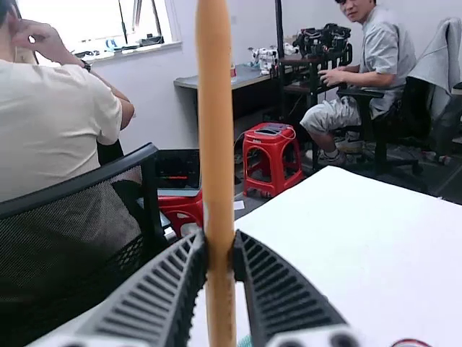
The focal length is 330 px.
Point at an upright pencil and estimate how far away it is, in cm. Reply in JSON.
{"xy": [214, 108], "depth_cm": 10.8}
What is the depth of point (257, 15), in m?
2.876
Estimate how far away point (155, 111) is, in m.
2.503
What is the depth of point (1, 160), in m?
0.611
